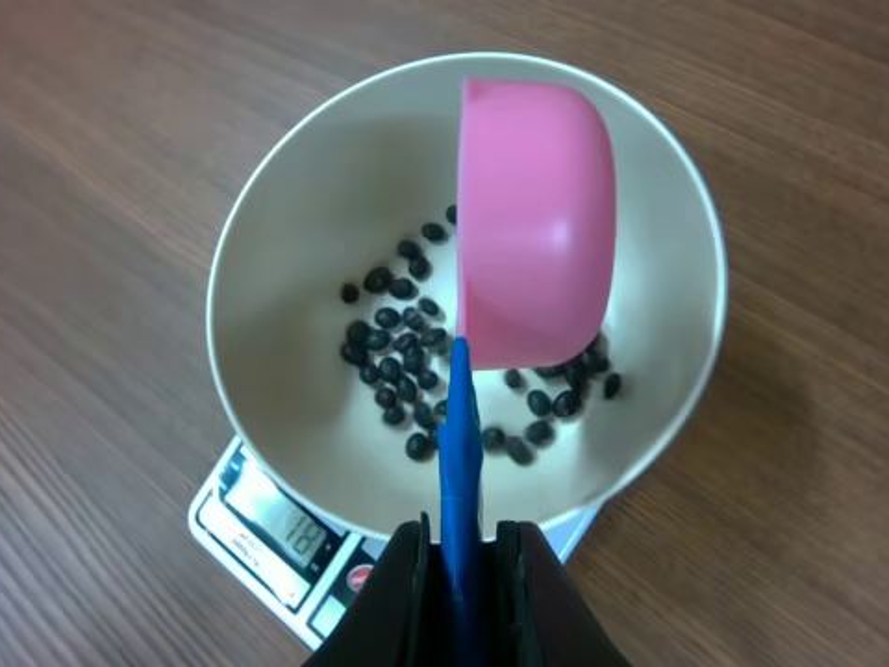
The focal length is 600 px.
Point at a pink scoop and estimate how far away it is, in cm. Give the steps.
Location: (538, 206)
Endpoints: (537, 84), (537, 365)
Apparent span = 365 − 84 = 281 px
Actual span ≈ 6.4 cm
Depth = focal length × actual span ÷ apparent span = 600 × 6.4 ÷ 281 = 13.7 cm
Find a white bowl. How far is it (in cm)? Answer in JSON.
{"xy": [352, 182], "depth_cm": 24.2}
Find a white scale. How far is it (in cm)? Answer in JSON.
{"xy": [295, 556], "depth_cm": 25.9}
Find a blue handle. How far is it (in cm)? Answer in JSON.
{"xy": [454, 456], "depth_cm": 8.9}
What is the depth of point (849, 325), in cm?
26.1
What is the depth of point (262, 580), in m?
0.260
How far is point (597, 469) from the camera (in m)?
0.194
